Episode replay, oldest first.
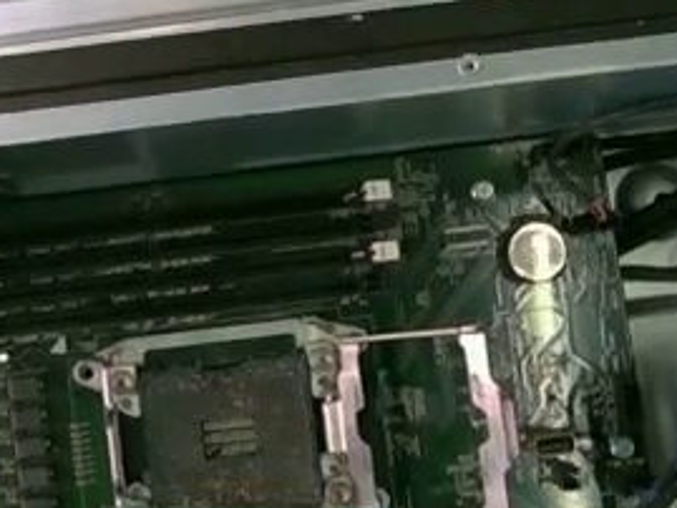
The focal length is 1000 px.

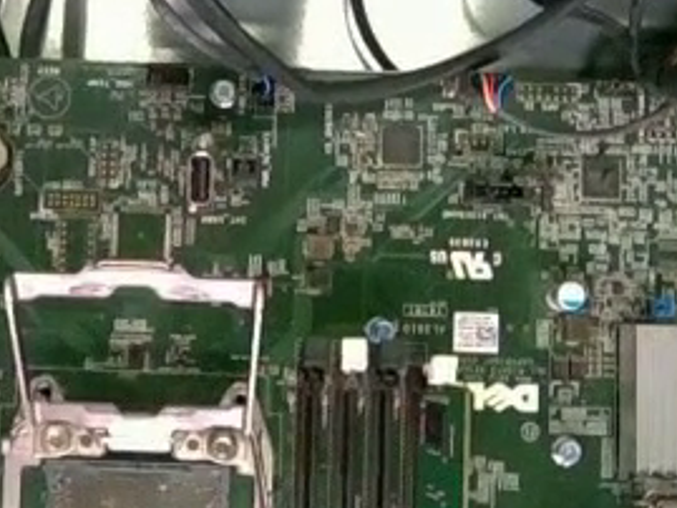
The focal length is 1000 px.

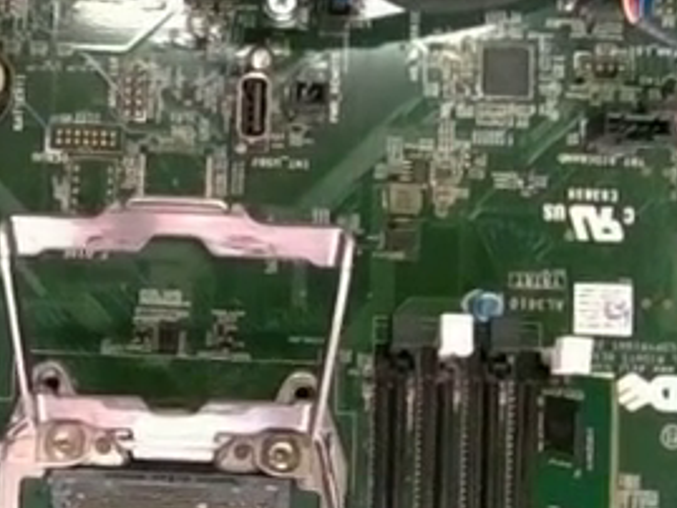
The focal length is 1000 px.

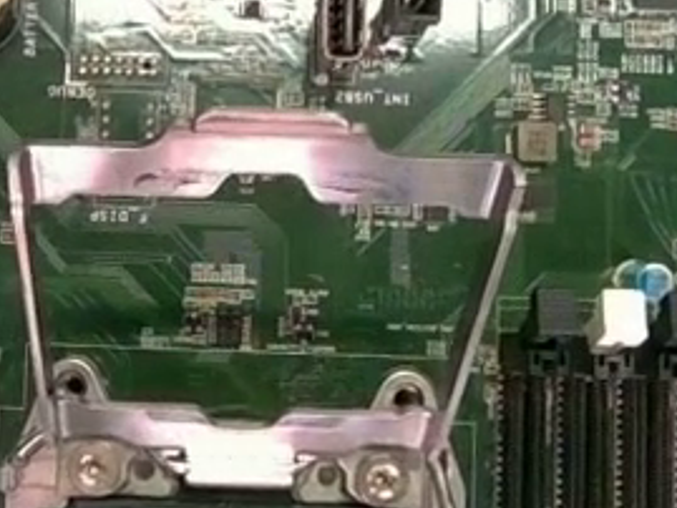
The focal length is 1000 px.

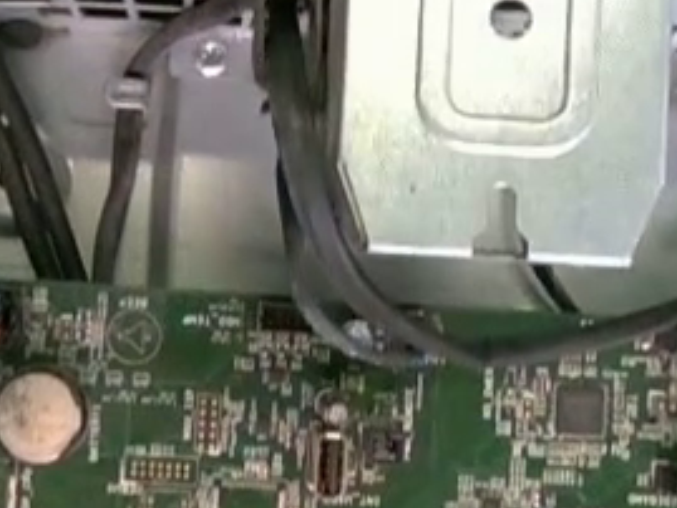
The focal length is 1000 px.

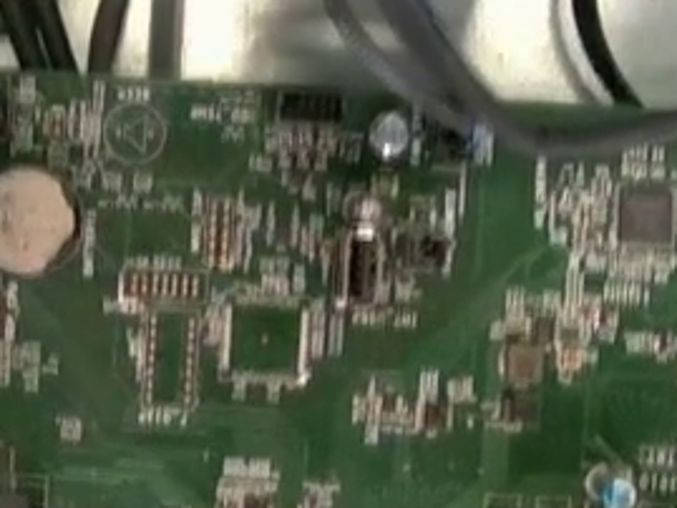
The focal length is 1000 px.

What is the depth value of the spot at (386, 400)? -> Maybe 20.1 cm.
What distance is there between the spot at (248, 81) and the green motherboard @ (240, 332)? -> 5.4 cm
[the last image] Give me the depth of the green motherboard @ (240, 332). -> 19.7 cm, roughly.
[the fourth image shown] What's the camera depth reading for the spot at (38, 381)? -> I'd say 15.9 cm.
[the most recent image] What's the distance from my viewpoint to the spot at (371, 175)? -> Its depth is about 20.1 cm.
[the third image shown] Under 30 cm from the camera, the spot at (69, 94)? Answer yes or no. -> yes
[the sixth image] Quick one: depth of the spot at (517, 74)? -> Close to 21.9 cm.
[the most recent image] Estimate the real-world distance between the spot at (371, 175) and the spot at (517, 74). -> About 4.2 cm.
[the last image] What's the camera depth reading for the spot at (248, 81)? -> I'd say 21.2 cm.
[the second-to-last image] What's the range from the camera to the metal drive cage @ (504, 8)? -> It's roughly 15.5 cm from the lens.
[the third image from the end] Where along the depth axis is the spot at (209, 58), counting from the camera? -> It's roughly 17.0 cm from the lens.
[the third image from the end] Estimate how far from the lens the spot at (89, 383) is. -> About 16.2 cm.
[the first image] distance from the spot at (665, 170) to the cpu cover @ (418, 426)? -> Around 13.4 cm, point to point.
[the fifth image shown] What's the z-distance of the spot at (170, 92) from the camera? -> That's 24.0 cm.
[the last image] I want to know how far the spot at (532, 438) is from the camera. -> Roughly 20.5 cm.
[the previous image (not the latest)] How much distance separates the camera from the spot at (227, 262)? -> About 24.1 cm.
